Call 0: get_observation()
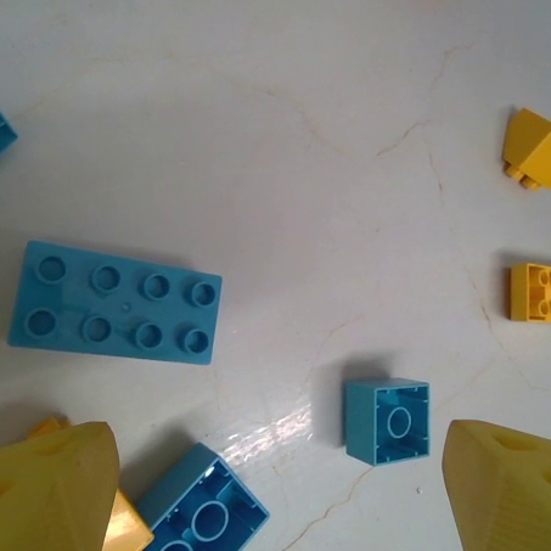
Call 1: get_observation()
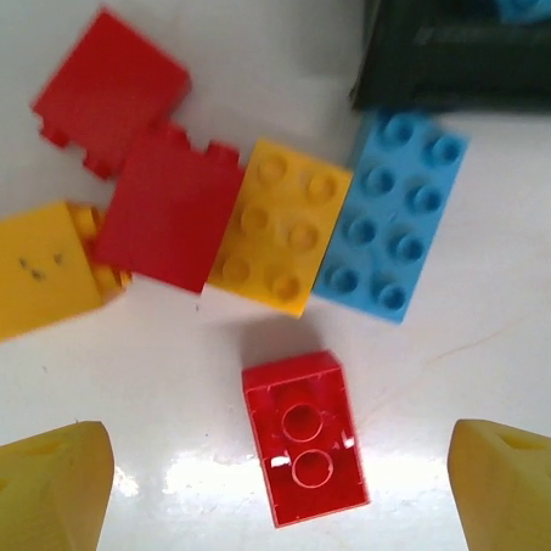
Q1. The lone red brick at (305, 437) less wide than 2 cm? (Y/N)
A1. N

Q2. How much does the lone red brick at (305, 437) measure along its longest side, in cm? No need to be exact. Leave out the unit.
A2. 5

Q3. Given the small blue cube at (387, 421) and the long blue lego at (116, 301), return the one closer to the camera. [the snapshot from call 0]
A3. long blue lego

